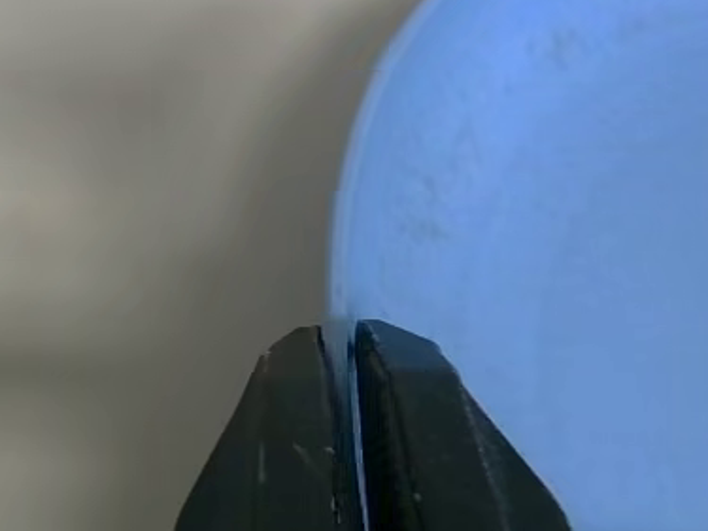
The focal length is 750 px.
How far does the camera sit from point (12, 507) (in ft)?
0.34

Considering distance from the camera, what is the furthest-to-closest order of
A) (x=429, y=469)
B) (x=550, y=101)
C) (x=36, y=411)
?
(x=550, y=101), (x=36, y=411), (x=429, y=469)

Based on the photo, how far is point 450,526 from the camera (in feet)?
0.21

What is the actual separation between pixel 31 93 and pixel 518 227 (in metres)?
0.09

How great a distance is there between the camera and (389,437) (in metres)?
0.07

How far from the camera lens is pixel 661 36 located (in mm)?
144

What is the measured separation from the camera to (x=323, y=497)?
0.07 m

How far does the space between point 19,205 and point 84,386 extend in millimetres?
36

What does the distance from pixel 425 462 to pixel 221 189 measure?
77 mm

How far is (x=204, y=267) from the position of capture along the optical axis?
0.13m

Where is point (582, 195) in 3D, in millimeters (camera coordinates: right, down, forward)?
(38, -12, 130)

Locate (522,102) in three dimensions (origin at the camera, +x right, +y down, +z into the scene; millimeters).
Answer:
(28, -28, 133)

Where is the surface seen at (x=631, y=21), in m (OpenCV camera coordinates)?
(0.050, -0.044, 0.143)

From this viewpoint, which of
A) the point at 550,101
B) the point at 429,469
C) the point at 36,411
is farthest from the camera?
the point at 550,101

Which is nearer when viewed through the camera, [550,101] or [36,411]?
[36,411]

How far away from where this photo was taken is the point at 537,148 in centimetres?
13.2

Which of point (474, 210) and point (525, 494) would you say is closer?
point (525, 494)

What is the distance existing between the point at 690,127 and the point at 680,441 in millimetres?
57

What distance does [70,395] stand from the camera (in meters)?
0.11

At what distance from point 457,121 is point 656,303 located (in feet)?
0.14

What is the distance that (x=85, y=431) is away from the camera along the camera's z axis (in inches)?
4.36

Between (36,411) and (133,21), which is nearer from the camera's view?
(36,411)

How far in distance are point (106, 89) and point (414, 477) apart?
0.10 metres
